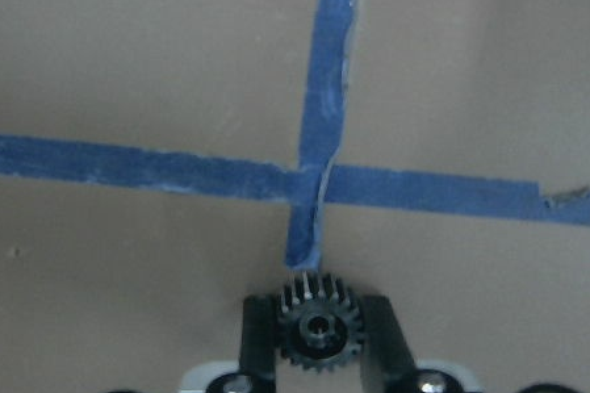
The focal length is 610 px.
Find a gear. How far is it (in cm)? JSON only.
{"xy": [319, 316], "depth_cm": 14.6}
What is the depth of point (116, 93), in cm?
14.3
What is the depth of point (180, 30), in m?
0.140
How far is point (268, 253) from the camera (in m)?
0.152
